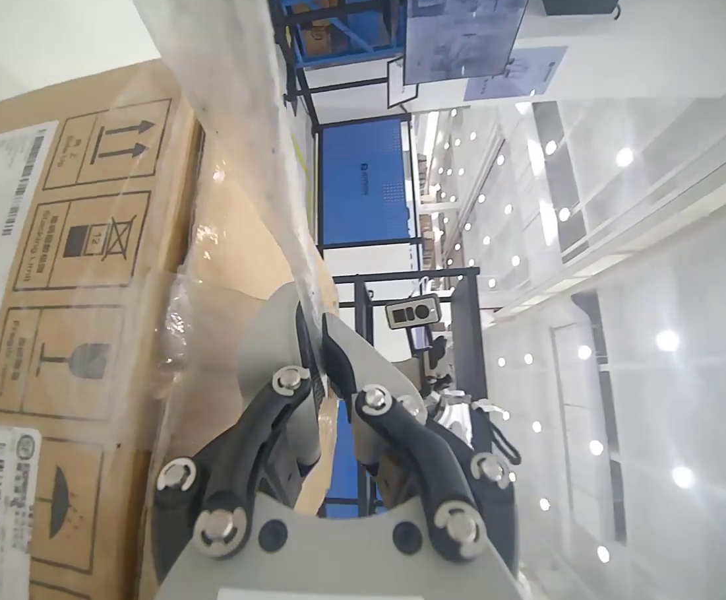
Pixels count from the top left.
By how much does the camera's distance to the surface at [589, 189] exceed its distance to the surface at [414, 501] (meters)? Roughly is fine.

4.2 metres

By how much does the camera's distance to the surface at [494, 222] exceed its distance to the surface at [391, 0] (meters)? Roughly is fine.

3.6 metres

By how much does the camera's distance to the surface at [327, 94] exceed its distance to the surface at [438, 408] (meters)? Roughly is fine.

3.0 metres

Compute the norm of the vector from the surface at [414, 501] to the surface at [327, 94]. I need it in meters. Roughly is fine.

4.0 metres

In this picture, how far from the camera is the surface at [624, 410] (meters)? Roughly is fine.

4.1 metres

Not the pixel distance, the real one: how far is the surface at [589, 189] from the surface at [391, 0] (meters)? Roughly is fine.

3.6 metres

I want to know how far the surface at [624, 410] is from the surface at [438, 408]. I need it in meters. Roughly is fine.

5.1 metres

